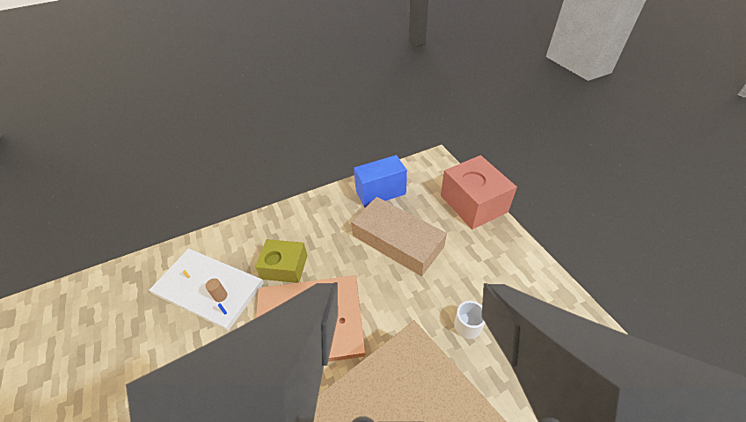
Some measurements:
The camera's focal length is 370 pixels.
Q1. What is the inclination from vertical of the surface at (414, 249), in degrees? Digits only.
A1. 90

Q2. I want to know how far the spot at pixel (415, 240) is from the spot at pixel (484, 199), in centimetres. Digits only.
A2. 13.1

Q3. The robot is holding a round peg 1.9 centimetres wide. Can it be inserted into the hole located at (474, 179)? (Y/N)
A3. Y

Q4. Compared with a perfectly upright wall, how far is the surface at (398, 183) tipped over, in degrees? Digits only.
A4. 0

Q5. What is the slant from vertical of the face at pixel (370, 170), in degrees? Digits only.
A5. 90

